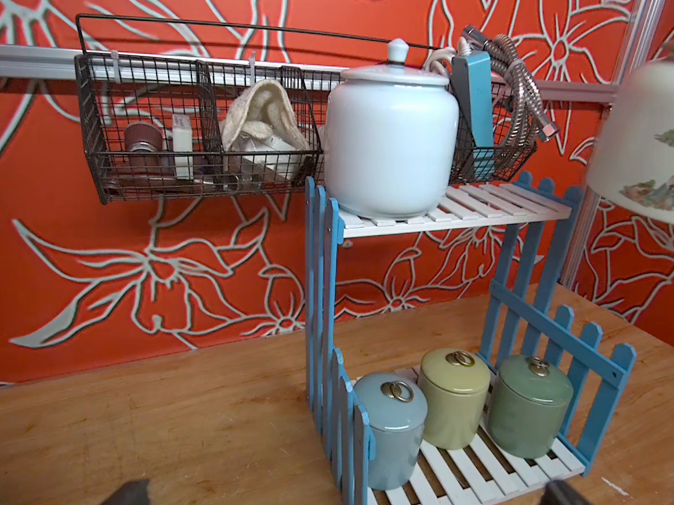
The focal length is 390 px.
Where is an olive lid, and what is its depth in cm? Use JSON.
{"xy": [455, 369], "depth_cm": 44.5}
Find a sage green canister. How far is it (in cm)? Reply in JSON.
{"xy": [532, 393], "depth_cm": 43.1}
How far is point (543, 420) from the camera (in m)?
0.434
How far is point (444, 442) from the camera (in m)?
0.461
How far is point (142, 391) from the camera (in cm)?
54.1
